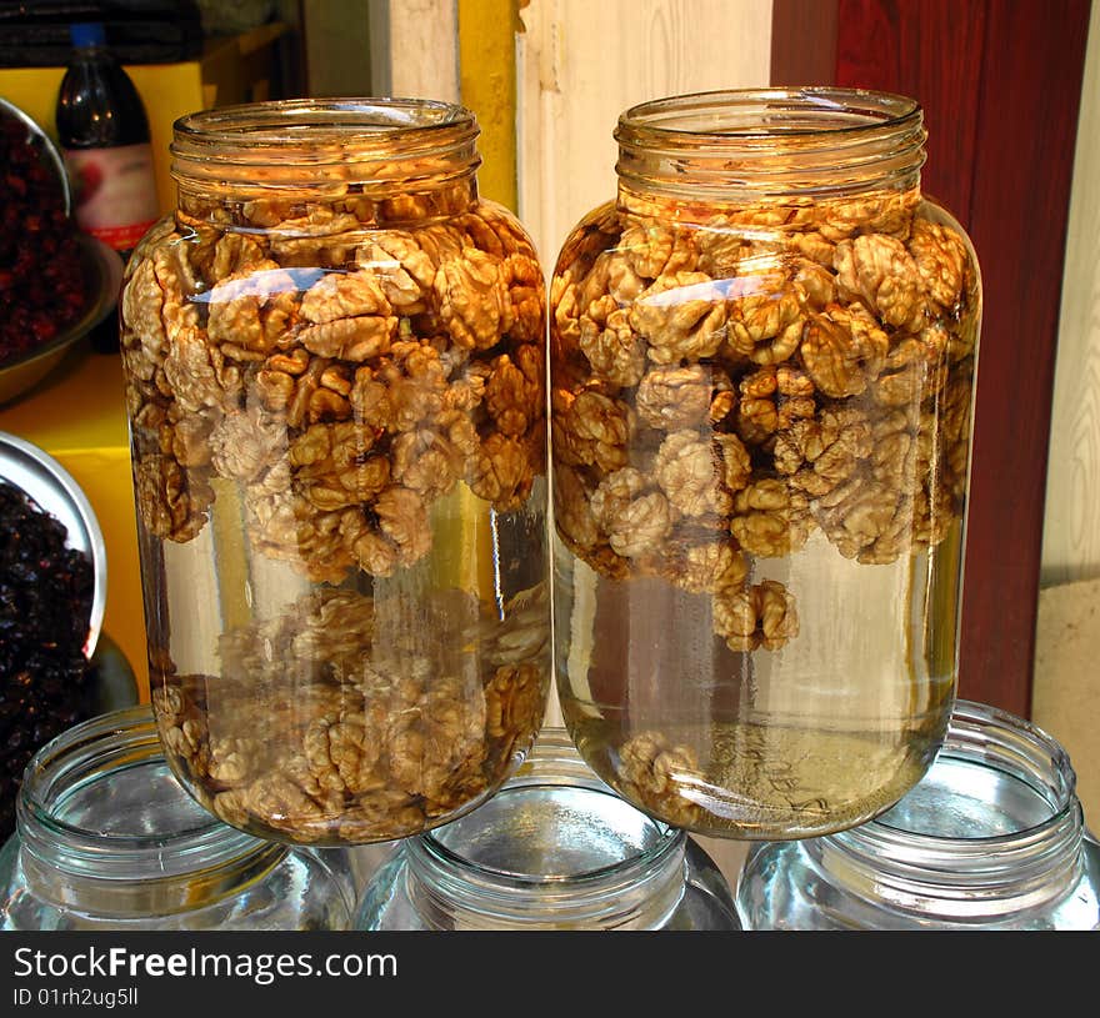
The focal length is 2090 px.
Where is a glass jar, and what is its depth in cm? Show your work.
Position in the image: (763, 462)
Opposite edges: (750, 837), (775, 94)
Size in pixels = √((775 - 750)² + (837 - 94)²) = 743 px
Real size ≈ 25.0 cm
Depth = focal length × real size / size in pixels = 2090 × 25.0 / 743 = 70.3 cm
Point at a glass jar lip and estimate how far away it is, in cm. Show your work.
Position in the image: (778, 100)
Opposite edges: (618, 123), (920, 108)
Size in pixels = √((920 - 618)² + (123 - 108)²) = 302 px
Real size ≈ 10.5 cm
Depth = focal length × real size / size in pixels = 2090 × 10.5 / 302 = 72.7 cm
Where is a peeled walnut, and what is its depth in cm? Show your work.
Position in the image: (866, 520)
Opposite edges: (816, 504), (911, 536)
Size in pixels = √((911 - 816)² + (536 - 504)²) = 100 px
Real size ≈ 3.4 cm
Depth = focal length × real size / size in pixels = 2090 × 3.4 / 100 = 71.1 cm
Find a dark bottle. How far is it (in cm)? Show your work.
Position in the image: (106, 153)
Opposite edges: (91, 23), (116, 347)
Size in pixels = √((116 - 91)² + (347 - 23)²) = 325 px
Real size ≈ 24.3 cm
Depth = focal length × real size / size in pixels = 2090 × 24.3 / 325 = 156.3 cm
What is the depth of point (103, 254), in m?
1.522
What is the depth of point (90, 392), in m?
1.482
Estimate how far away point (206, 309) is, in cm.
68.0
